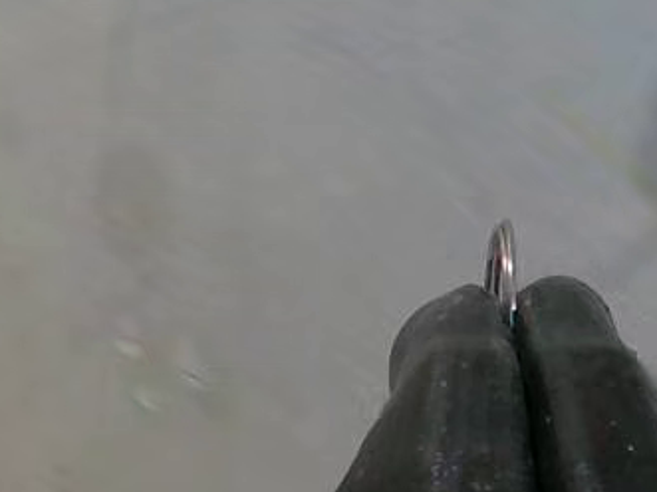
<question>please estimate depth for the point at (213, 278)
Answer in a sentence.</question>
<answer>The point at (213, 278) is at a depth of 35.5 centimeters.</answer>
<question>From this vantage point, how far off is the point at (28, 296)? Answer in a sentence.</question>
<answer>The camera sees the point at (28, 296) at a depth of 45.0 centimeters.</answer>
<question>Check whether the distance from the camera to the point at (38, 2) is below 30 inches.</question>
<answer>yep</answer>
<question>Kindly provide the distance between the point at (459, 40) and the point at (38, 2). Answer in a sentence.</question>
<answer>As the crow flies, the point at (459, 40) to the point at (38, 2) is 24.6 centimeters.</answer>
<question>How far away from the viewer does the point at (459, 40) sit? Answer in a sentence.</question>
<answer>From the lens, the point at (459, 40) is about 27.1 centimeters away.</answer>
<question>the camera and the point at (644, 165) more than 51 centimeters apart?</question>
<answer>nope</answer>
